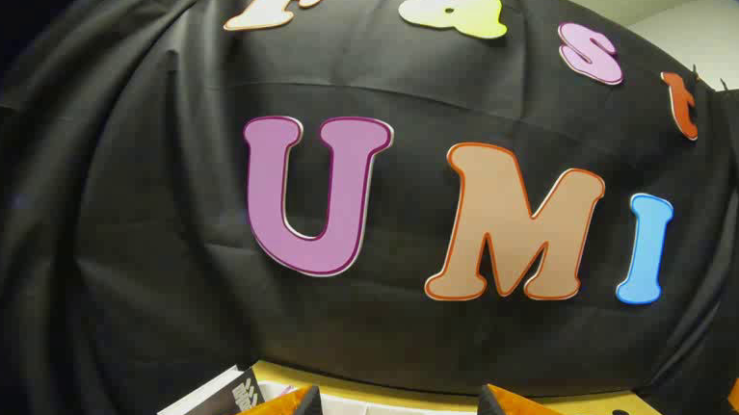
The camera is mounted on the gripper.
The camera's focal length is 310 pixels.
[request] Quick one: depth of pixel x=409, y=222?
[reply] About 52.6 cm.
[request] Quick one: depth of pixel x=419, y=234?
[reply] About 52.5 cm.
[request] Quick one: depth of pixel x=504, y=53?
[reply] About 50.2 cm.
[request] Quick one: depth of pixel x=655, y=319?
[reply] About 48.1 cm.
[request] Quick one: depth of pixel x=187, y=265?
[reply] About 60.6 cm.
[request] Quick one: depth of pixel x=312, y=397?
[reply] About 11.5 cm.
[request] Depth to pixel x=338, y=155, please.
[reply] About 48.7 cm.
